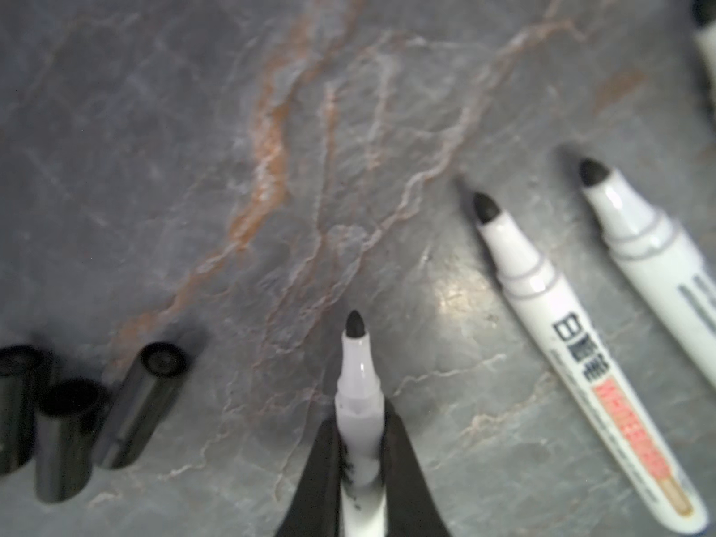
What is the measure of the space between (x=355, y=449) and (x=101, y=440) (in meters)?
0.07

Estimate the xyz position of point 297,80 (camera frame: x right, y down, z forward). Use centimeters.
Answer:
(-1.3, -3.9, 6.7)

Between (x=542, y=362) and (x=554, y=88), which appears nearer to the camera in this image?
(x=554, y=88)

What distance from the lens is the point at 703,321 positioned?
7.4cm

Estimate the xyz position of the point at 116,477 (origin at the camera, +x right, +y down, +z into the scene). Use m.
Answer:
(-0.084, 0.068, 0.104)

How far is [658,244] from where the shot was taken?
0.07 m

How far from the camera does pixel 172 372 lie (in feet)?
0.27

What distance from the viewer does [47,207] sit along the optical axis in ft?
0.24

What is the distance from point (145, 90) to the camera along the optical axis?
0.07 m

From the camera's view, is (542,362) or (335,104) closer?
(335,104)

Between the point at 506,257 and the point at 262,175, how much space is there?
61mm

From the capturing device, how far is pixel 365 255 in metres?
0.08

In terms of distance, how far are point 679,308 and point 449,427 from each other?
66mm

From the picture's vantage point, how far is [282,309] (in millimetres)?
84

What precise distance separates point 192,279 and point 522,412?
0.346 ft

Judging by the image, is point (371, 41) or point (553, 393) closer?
point (371, 41)

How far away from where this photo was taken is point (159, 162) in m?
0.07
